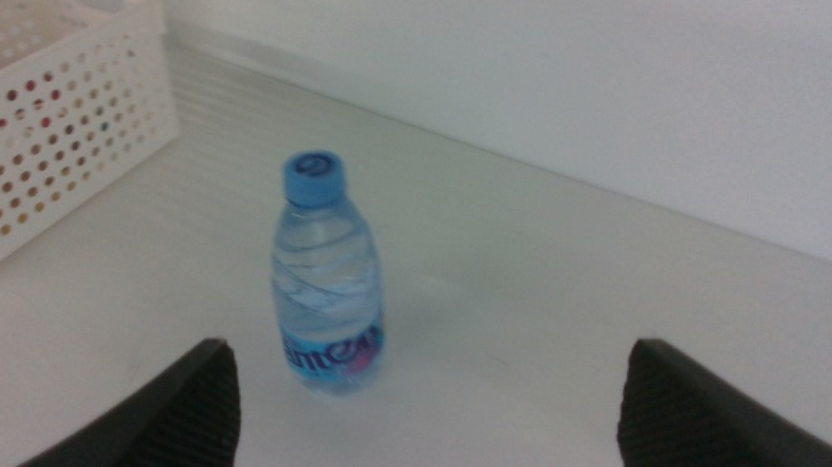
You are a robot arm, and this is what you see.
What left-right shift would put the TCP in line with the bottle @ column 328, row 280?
4.3cm to the left

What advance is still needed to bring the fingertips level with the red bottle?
Can't see any red bottle

